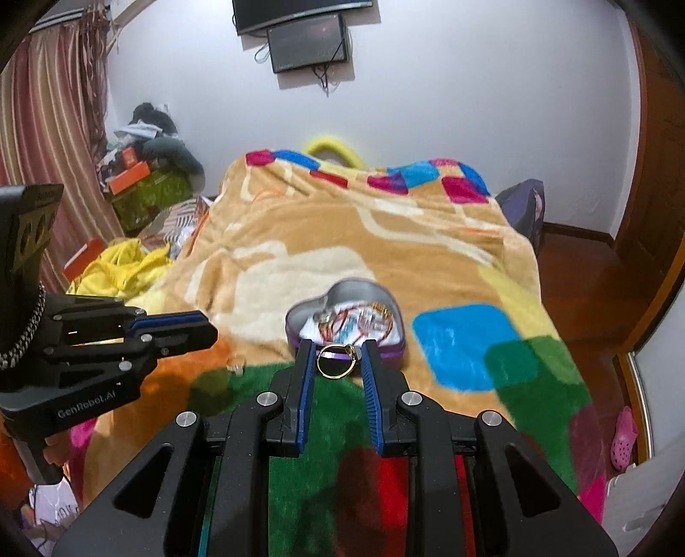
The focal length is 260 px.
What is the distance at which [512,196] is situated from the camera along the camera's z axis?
1.10 m

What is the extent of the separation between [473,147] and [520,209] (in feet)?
1.38

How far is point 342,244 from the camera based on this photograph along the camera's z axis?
0.35 m

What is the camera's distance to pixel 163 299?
262 mm

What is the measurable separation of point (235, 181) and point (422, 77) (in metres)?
1.08

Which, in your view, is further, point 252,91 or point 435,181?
point 252,91

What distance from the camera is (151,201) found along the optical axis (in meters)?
1.33

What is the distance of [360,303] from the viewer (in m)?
0.25

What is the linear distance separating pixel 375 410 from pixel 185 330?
11.9cm

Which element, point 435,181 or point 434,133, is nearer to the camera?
point 435,181

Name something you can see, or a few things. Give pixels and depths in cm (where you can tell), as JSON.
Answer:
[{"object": "heart-shaped tin", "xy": [346, 319], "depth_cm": 23.7}, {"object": "gold ring", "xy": [336, 361]}, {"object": "striped curtain", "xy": [52, 129]}, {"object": "dark screen", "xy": [306, 40]}]

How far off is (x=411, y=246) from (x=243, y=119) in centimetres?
149.5

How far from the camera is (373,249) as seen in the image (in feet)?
1.12

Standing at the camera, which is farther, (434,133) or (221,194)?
(434,133)

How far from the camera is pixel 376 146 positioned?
1296 millimetres

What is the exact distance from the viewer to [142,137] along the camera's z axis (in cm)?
118.0

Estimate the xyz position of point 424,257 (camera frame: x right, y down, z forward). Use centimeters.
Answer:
(11.6, -3.3, 32.4)

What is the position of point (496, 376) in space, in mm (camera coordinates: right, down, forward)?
(136, 78, 181)
